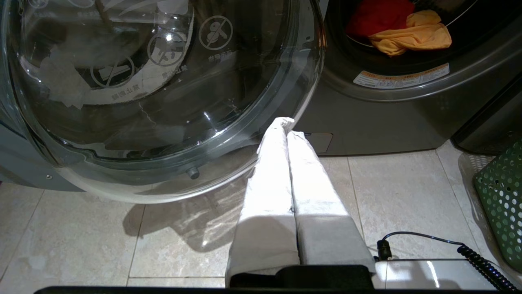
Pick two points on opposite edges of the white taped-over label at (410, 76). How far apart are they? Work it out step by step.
Actual size ≈ 25.0 cm
Opposite edges: (353, 82), (448, 73)
Apparent size = √((448 - 353)² + (82 - 73)²) = 95 px
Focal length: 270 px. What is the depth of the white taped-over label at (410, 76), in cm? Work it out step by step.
Distance from the camera = focal length · actual size / apparent size = 270 · 25.0 / 95 = 71.1 cm
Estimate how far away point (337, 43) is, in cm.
62.5
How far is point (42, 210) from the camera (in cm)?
88.6
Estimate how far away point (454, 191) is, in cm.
89.5
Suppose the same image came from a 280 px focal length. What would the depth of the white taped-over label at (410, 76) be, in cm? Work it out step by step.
Distance from the camera = focal length · actual size / apparent size = 280 · 25.0 / 95 = 73.7 cm
